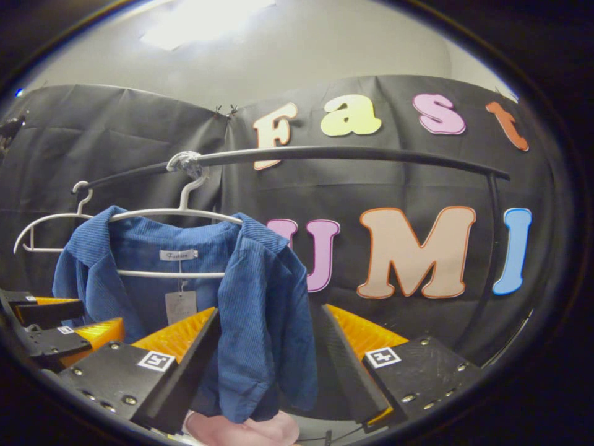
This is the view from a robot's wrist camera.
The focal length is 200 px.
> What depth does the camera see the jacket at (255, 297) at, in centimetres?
I'd estimate 25.6 cm.
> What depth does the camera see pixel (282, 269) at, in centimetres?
I'd estimate 29.7 cm.
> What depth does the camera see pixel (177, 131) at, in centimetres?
I'd estimate 77.1 cm.
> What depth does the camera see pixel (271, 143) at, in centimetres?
I'd estimate 83.0 cm.
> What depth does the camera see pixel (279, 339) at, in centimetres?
I'd estimate 30.8 cm.
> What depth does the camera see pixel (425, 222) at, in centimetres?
I'd estimate 47.9 cm.
